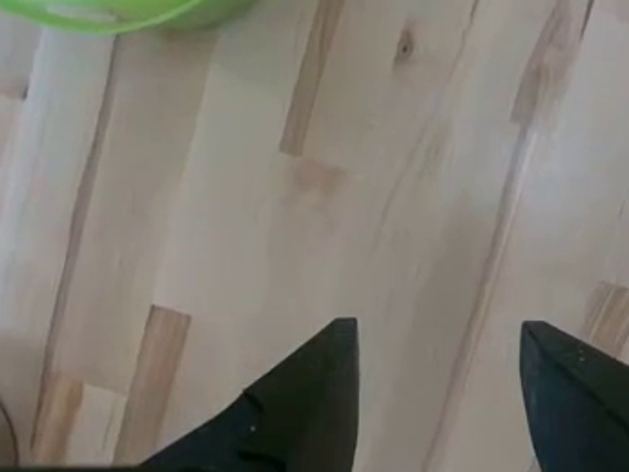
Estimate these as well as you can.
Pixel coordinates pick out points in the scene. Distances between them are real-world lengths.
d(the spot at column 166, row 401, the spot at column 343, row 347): 259 mm
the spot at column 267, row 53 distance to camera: 302 mm
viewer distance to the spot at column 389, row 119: 297 mm
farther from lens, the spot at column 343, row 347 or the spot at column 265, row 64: the spot at column 265, row 64
